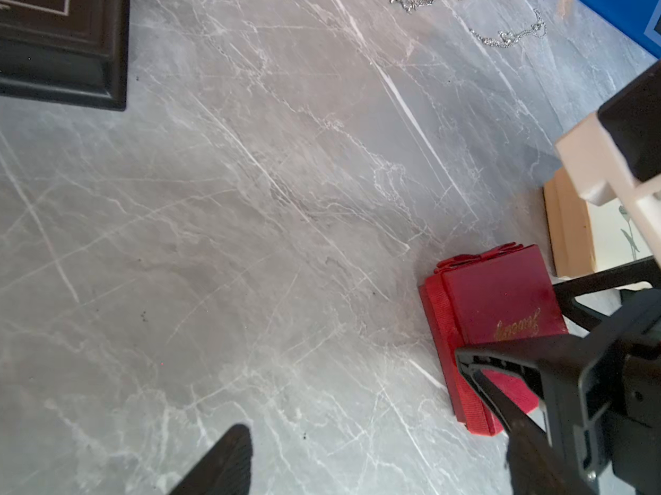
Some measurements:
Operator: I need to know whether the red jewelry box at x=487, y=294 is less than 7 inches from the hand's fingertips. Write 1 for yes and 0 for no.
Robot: 1
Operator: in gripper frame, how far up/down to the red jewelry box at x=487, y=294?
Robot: 1.3 inches down
